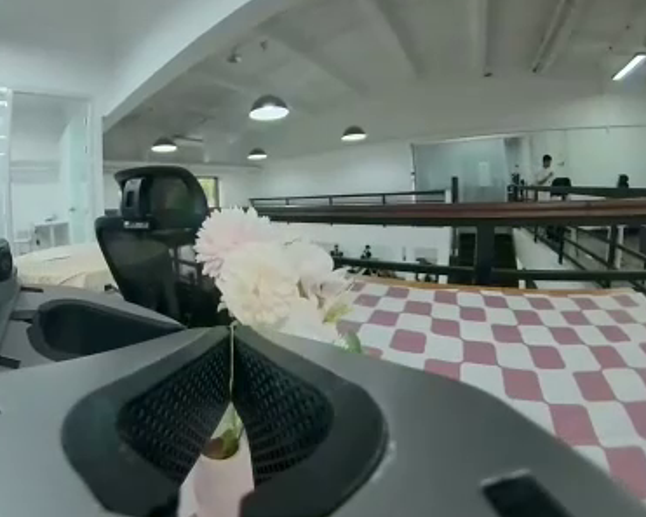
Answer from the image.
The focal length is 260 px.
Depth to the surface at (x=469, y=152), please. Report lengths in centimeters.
around 632 centimeters

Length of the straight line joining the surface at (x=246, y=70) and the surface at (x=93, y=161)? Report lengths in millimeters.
around 3137 millimeters

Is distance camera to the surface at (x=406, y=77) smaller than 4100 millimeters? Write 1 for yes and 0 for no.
0

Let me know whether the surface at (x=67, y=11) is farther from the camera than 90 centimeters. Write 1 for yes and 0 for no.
1

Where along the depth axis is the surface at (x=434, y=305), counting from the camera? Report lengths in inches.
around 29 inches

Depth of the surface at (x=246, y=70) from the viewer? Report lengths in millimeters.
around 3746 millimeters

